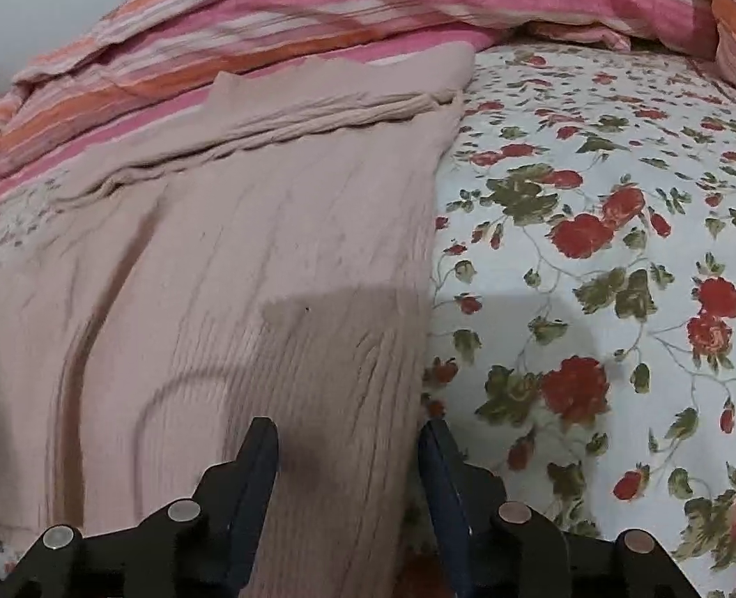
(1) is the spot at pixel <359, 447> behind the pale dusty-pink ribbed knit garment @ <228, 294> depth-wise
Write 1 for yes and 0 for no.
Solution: 0
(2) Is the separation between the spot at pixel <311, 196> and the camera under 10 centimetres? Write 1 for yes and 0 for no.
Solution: 0
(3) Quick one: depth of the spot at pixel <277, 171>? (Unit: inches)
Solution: 8.8 inches
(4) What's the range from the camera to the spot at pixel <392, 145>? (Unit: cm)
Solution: 21.8 centimetres
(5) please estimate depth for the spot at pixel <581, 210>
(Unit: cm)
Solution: 14.7 centimetres
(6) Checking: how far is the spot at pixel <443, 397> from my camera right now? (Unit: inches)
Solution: 4.8 inches
